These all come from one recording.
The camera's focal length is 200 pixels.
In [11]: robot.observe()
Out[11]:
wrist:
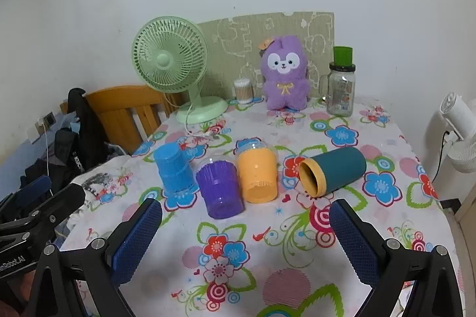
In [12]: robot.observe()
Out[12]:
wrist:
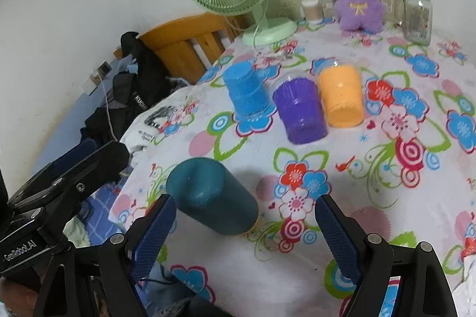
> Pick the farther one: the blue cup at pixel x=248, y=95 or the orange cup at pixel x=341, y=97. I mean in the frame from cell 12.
the blue cup
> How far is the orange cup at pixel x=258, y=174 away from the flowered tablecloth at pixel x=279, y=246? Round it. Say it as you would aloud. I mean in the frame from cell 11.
eleven centimetres
